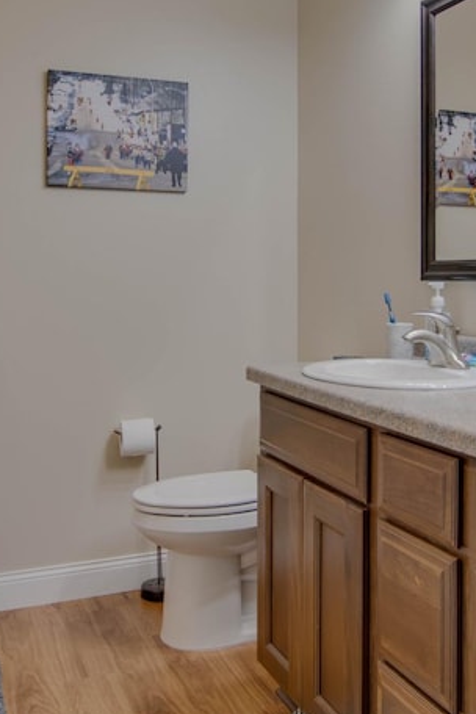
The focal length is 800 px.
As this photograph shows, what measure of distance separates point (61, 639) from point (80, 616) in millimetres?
180

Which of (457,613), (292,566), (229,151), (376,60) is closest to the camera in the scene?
(457,613)

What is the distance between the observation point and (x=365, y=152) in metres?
2.65

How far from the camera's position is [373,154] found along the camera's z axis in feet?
8.53

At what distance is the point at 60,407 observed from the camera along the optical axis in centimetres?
287

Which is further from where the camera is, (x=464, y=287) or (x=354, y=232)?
(x=354, y=232)

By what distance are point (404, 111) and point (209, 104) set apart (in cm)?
86

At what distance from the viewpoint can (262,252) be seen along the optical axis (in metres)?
3.12

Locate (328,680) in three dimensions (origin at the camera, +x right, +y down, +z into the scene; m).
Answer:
(0.21, 0.73, 1.89)

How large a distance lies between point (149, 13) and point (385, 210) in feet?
3.81

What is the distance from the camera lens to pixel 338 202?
2.84 meters

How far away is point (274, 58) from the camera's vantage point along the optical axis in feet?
10.0

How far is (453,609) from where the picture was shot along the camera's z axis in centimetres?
139

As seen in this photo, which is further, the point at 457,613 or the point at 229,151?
the point at 229,151

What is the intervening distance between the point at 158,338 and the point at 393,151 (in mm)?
1105

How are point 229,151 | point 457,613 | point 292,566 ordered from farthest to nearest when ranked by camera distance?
point 229,151 → point 292,566 → point 457,613

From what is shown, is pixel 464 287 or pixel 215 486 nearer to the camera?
pixel 464 287

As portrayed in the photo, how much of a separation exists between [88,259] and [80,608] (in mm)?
1209

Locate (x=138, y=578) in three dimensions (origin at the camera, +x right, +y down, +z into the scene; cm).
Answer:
(-36, 80, 302)

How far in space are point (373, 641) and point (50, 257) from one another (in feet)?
5.71

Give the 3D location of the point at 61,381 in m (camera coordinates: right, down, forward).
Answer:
(-0.62, 0.08, 2.87)

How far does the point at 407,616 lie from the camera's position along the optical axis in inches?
60.5

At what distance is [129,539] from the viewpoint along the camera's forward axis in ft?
9.89
